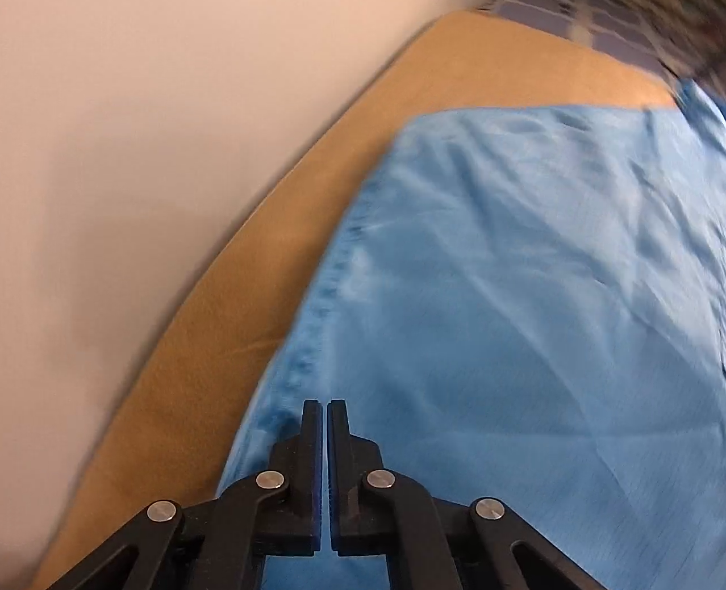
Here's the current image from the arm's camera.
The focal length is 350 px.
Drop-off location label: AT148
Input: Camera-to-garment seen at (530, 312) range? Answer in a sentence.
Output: The distance from the camera to the garment seen at (530, 312) is 13.6 centimeters.
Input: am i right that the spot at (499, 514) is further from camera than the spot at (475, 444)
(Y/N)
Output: N
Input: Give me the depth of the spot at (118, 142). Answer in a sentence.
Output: The distance between the lens and the spot at (118, 142) is 14.2 centimeters.
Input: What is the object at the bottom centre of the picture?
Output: It is a gripper with two fingers.
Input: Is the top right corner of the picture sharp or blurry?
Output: Blurry
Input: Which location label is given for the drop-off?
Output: The drop-off location label is AT148.
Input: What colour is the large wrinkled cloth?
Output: Blue
